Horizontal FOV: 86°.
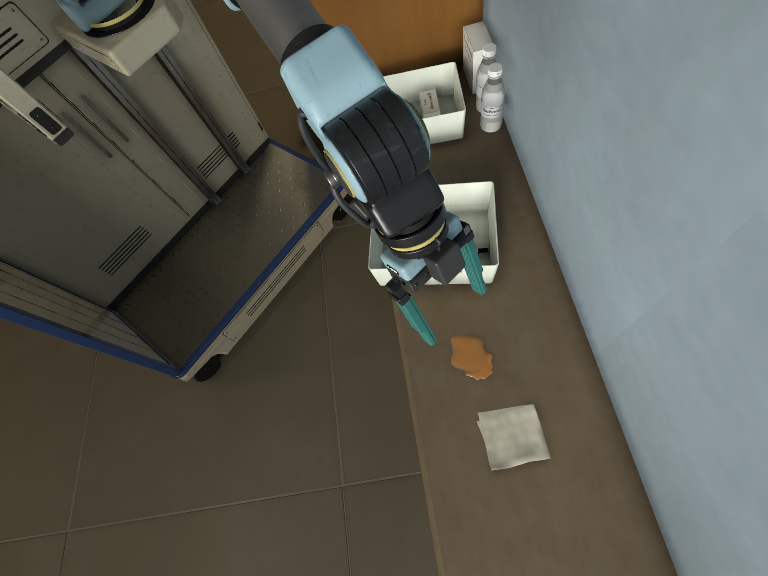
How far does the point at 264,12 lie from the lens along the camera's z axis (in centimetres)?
33.1

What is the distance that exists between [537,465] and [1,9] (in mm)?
1247

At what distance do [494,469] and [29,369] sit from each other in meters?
1.557

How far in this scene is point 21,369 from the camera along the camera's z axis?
1.408m

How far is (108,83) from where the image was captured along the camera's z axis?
90.9 centimetres

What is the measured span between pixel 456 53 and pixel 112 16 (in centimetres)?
85.5

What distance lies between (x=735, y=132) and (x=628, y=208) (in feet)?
0.695

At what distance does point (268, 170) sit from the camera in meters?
1.367

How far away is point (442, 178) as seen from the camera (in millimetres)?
1069

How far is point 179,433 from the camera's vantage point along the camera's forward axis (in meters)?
1.216

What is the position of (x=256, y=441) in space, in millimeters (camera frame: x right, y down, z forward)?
(-363, 437, 1166)

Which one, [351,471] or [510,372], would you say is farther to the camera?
[351,471]

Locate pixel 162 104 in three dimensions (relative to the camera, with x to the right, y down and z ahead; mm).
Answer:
(-568, -471, 1052)

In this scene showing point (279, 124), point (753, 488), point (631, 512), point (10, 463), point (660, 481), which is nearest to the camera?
point (753, 488)

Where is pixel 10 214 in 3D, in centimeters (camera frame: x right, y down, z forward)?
(-82.5, -16.2, 90.6)

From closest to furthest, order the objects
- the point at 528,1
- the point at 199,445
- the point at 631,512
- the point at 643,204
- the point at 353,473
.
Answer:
1. the point at 643,204
2. the point at 631,512
3. the point at 528,1
4. the point at 353,473
5. the point at 199,445

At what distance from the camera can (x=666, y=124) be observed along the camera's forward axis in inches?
18.28

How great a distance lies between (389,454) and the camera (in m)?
1.089

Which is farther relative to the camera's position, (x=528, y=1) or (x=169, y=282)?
(x=169, y=282)

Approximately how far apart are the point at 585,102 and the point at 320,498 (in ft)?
3.488

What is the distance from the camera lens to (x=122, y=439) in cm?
124.0

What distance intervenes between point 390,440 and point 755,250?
91.0 cm

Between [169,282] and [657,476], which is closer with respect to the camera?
[657,476]
